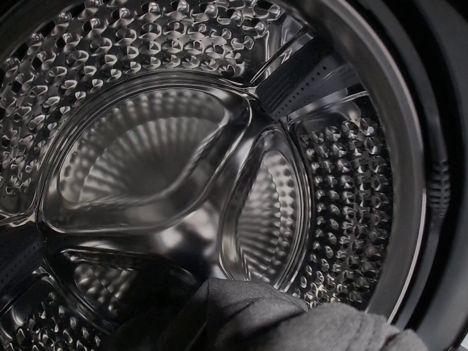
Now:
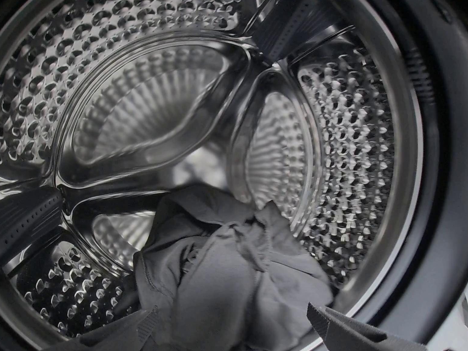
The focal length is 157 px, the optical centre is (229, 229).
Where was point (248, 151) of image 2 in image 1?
[241, 212]
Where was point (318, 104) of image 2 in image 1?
[314, 168]
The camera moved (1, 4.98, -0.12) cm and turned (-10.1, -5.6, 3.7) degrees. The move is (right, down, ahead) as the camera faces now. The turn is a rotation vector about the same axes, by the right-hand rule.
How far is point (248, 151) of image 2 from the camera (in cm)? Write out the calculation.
Match in image 1: (241, 212)
Lens distortion: too large to triangulate
Estimated depth ≈ 22.4 cm
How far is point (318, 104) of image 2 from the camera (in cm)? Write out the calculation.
Match in image 1: (314, 168)
Lens distortion: too large to triangulate
Estimated depth ≈ 18.3 cm
